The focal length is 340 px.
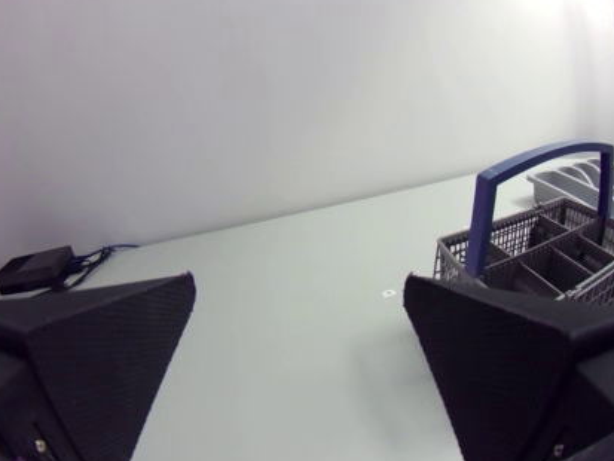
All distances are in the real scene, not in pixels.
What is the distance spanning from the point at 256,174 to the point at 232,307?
363mm

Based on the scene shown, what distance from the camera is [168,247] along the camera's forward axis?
741 mm

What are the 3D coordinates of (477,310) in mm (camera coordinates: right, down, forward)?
(40, 19, 71)

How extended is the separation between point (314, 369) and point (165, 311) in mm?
311

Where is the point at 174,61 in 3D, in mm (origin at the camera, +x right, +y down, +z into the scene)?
(-292, -366, 632)

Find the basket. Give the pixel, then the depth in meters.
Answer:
[544, 255], 0.291 meters

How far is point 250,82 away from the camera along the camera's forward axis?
0.68 meters

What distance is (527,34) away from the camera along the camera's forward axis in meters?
0.71

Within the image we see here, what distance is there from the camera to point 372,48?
68.8 centimetres

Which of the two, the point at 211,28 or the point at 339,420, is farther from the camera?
the point at 211,28

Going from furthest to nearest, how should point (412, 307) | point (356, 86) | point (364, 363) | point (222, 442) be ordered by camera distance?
point (356, 86) > point (364, 363) > point (222, 442) > point (412, 307)

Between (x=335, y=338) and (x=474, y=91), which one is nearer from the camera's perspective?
(x=335, y=338)

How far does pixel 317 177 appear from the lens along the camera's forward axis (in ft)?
2.60

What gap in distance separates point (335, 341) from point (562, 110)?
3.441ft

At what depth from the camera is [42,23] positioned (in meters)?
0.51

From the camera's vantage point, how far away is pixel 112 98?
0.64m

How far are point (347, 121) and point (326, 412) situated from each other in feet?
2.06

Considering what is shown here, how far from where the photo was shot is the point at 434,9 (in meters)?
0.66
